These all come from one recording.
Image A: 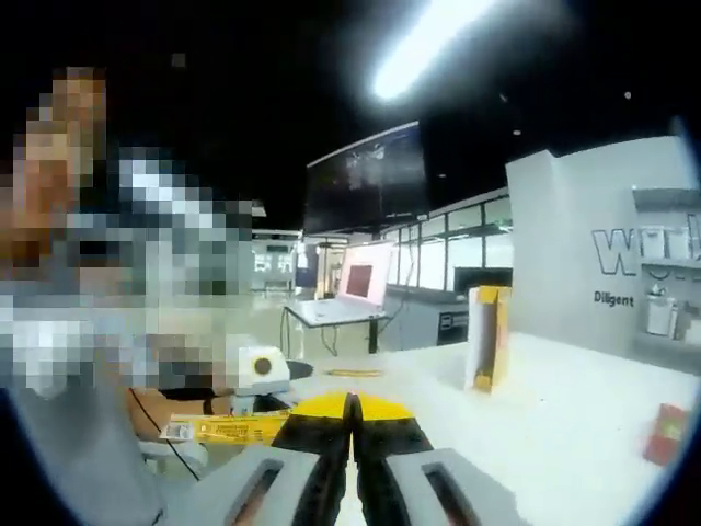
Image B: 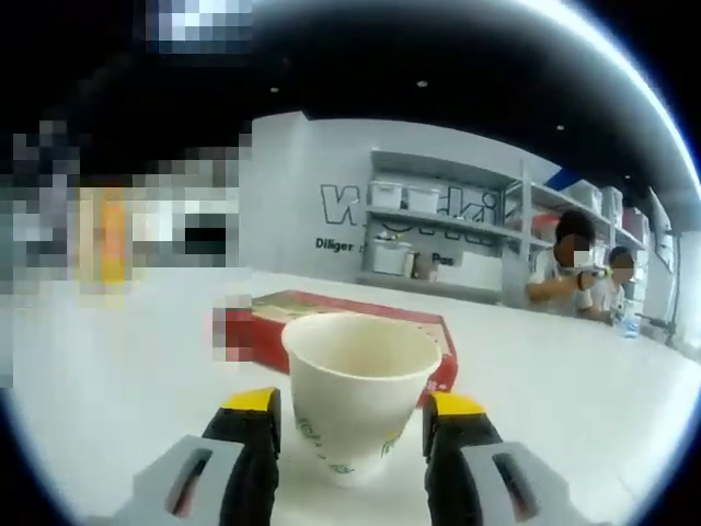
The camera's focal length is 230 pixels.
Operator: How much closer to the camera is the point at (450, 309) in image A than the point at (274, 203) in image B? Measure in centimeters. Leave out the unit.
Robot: 33.8
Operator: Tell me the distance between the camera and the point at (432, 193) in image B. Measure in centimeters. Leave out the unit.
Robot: 197.8
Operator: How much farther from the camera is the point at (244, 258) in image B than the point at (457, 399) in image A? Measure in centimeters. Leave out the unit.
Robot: 226.7
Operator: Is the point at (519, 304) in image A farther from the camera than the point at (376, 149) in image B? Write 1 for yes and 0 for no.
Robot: 1
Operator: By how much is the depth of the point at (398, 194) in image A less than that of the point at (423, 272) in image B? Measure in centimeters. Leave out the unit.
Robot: 139.1
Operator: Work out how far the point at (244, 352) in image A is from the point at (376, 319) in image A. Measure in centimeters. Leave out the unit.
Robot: 52.8
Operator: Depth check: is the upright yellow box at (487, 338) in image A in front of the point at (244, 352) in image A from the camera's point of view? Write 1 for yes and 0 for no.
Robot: 0
